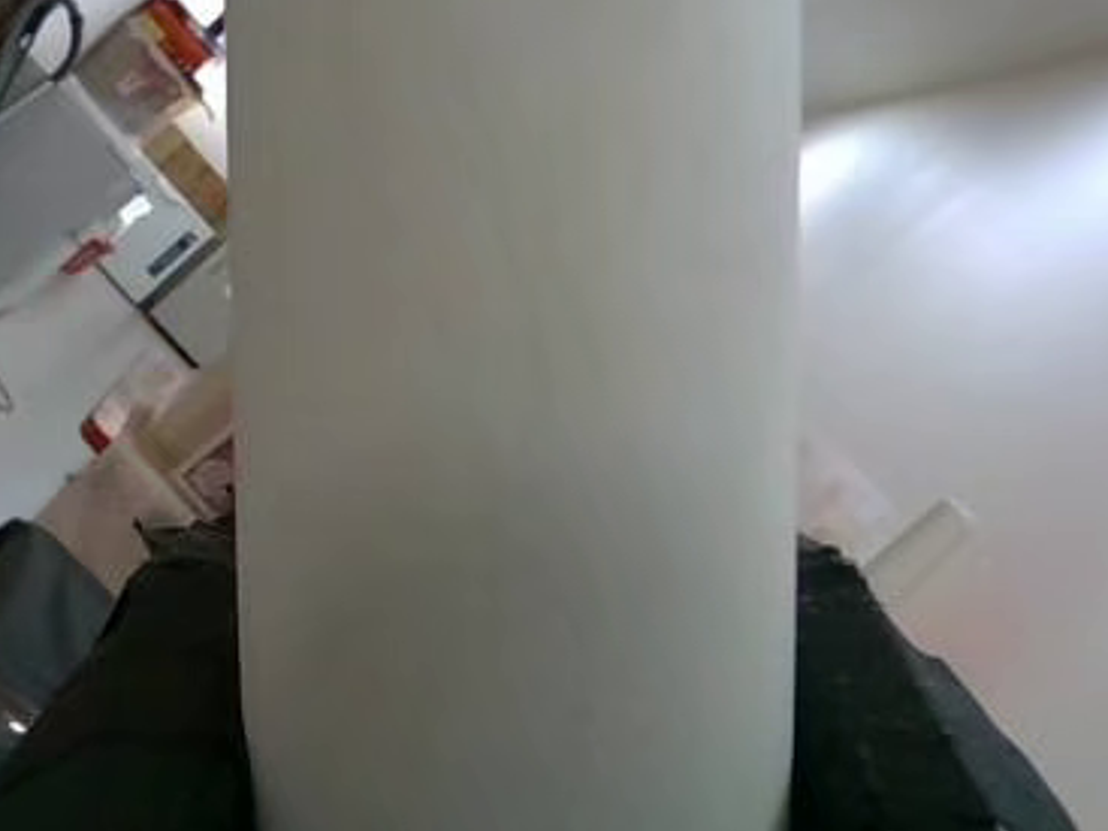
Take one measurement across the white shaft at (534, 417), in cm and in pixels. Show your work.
Actual size ≈ 2.9 cm
Opposite edges: (240, 417), (792, 417)
Size in the image = 792 - 240 = 552 px
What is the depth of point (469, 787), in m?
0.06
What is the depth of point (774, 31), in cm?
6.3
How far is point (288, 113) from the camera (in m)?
0.06
